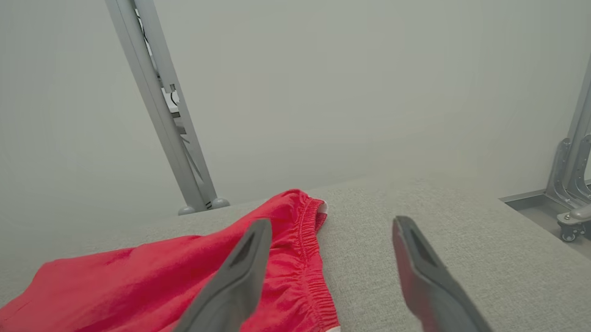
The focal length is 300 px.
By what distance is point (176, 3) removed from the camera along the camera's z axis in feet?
1.899

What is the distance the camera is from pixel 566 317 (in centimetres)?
18.4

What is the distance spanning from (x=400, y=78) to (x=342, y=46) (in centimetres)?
14.6

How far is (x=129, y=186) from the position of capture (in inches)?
26.79

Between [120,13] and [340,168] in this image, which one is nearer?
[120,13]

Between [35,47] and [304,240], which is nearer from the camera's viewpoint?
[304,240]

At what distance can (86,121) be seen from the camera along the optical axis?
0.623 meters

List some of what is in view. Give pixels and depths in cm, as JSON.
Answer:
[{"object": "garment", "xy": [169, 297], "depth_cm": 24.4}, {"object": "elastic waistband", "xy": [303, 261], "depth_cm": 24.9}]

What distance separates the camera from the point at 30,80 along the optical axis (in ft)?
1.922

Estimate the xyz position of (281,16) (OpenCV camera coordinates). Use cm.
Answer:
(-2.4, -27.9, 60.2)

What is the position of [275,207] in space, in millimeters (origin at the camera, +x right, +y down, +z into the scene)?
(-20, 42, 303)

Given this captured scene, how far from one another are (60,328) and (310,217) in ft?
0.681

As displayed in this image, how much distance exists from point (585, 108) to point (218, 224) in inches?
38.13

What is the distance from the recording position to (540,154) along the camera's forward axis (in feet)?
2.559

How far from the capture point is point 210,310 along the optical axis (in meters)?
0.069

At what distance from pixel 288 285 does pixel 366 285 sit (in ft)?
0.252

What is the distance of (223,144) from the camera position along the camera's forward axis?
2.235ft

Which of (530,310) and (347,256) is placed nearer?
(530,310)
